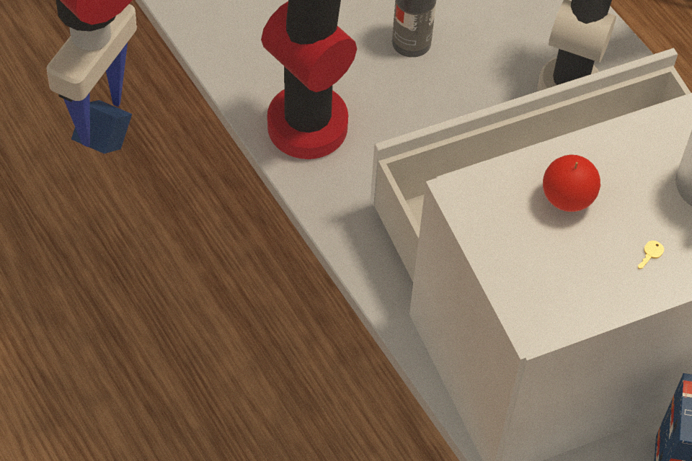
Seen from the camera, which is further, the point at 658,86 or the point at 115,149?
the point at 658,86

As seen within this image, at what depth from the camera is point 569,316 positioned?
1.849 meters

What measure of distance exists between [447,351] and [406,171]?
0.278 m

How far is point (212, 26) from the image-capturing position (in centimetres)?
247.4

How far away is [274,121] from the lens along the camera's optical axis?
7.664ft

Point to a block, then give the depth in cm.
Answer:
[106, 127], 196.8 cm

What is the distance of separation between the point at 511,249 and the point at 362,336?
1.174 metres

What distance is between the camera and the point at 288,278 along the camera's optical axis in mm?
3109

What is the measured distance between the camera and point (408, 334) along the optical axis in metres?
2.192

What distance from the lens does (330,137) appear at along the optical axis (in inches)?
91.49

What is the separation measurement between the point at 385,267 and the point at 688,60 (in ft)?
4.647

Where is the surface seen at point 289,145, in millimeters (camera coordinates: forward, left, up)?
(2321, 81, 122)

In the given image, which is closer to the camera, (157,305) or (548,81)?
(548,81)

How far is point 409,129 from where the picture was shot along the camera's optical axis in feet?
7.805

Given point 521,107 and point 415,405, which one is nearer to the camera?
point 521,107

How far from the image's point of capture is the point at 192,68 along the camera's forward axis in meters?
2.428

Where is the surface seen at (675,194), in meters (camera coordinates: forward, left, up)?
(1.945, -0.394, 0.043)

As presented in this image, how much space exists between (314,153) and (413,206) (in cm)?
16.5
